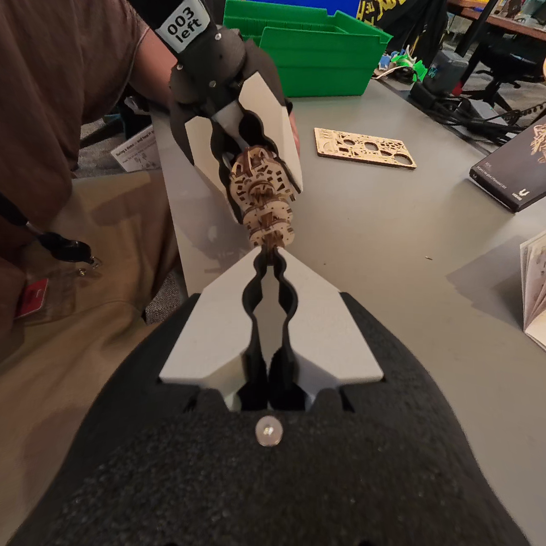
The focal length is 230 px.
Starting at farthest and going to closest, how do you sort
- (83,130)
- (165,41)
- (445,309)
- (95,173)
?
(83,130)
(95,173)
(445,309)
(165,41)

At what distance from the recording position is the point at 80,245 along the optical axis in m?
0.244

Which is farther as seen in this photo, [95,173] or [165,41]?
[95,173]

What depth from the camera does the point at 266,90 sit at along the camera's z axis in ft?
0.582

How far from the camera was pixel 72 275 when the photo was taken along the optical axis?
0.261 meters

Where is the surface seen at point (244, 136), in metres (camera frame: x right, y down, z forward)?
(-0.028, -0.134, 0.224)

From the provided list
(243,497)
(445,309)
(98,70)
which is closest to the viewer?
(243,497)

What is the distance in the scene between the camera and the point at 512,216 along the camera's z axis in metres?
0.332

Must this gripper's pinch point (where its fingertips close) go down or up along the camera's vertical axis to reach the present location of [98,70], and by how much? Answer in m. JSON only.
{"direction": "up", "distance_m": 0.258}

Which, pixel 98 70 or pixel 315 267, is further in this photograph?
pixel 98 70

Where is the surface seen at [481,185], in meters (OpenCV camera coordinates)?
(0.333, -0.141, 0.367)

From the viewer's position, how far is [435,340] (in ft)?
0.683

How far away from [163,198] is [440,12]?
1.608 meters

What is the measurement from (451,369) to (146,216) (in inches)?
16.32

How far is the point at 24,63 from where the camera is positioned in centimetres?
22.2

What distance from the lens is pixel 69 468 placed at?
4.7 centimetres

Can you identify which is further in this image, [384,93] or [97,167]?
[97,167]

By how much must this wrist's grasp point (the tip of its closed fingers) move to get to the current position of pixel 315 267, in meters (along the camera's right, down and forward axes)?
(0.046, 0.010, 0.087)

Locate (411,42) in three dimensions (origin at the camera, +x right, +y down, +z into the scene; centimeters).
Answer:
(66.0, -109.7, 109.0)

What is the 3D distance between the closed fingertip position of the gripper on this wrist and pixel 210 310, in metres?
0.075

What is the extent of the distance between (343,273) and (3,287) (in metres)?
0.317

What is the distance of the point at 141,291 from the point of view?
31.3cm

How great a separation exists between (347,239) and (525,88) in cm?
453.0

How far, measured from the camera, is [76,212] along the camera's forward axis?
31.1 centimetres

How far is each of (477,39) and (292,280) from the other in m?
3.160

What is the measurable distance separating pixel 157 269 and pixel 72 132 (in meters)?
0.205

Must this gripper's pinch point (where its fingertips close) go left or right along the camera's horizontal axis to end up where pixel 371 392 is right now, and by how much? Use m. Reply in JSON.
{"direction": "right", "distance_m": 0.027}
